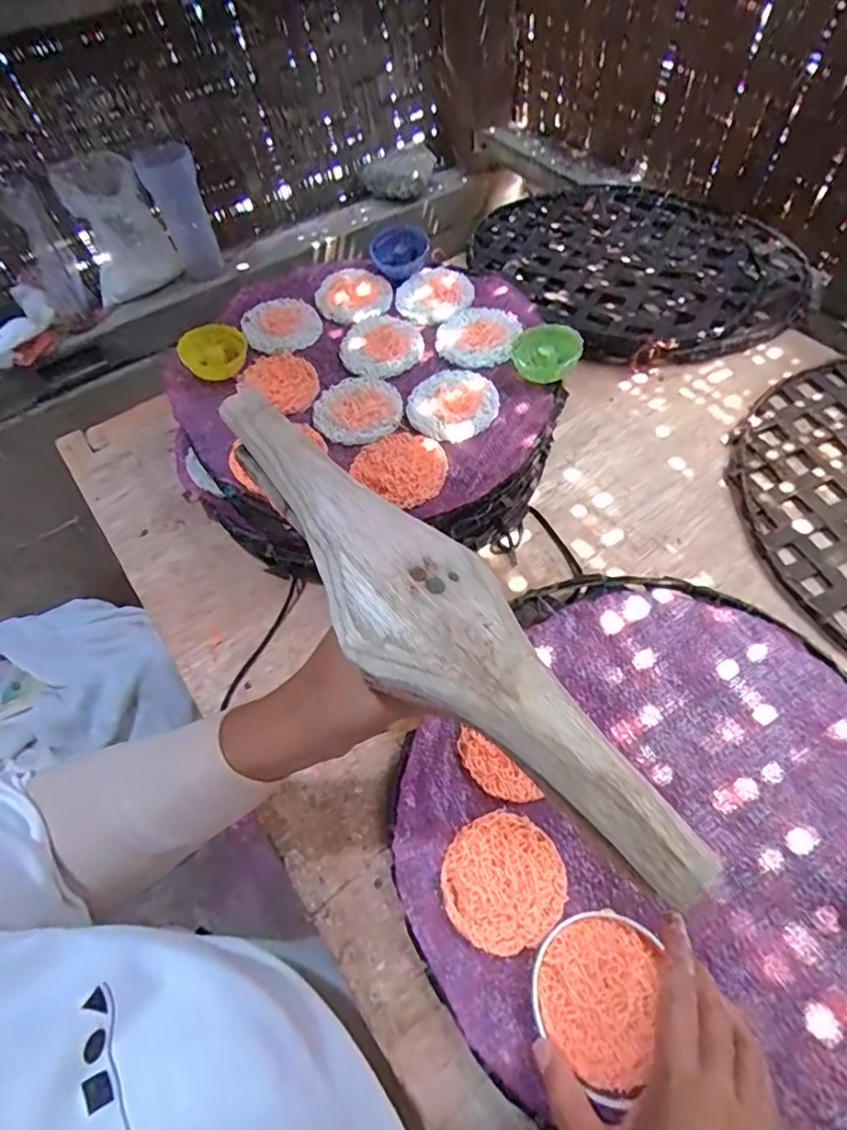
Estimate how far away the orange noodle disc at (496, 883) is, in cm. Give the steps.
Opposite edges: (504, 810), (504, 958)
True span ≈ 9.5 cm
Apparent span = 958 − 810 = 148 px
Focal length ≈ 570 px
Distance from the camera = focal length × true span / apparent span = 570 × 9.5 / 148 = 36.6 cm
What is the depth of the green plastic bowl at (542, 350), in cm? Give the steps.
Opposite edges: (510, 353), (582, 353)
True span ≈ 6.5 cm
Apparent span = 582 − 510 = 72 px
Distance from the camera = focal length × true span / apparent span = 570 × 6.5 / 72 = 51.5 cm
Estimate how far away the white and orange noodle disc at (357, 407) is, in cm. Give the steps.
Opposite edges: (312, 411), (403, 411)
True span ≈ 8.2 cm
Apparent span = 403 − 312 = 91 px
Distance from the camera = focal length × true span / apparent span = 570 × 8.2 / 91 = 51.4 cm
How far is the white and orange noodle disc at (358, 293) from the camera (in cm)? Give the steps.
Opposite edges: (314, 296), (393, 296)
True span ≈ 8.3 cm
Apparent span = 393 − 314 = 79 px
Distance from the camera = focal length × true span / apparent span = 570 × 8.3 / 79 = 59.9 cm
